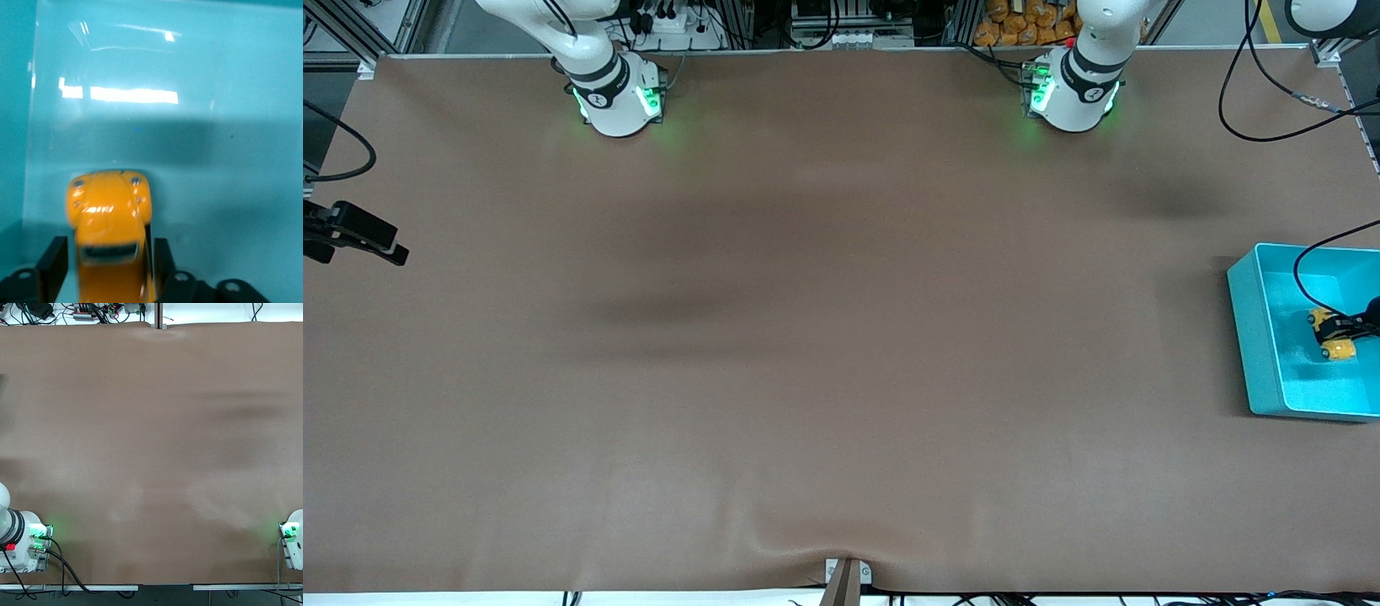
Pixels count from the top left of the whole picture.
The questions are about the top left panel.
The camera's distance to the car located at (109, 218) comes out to 14 centimeters.
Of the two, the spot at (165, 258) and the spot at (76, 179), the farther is the spot at (76, 179).
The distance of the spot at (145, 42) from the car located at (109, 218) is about 11 centimeters.
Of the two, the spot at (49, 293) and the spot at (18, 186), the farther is the spot at (18, 186).
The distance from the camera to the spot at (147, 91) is 18 centimeters.
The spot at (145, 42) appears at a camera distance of 18 centimeters.
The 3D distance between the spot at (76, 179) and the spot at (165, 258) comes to 6 centimeters.
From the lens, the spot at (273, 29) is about 18 centimeters away.
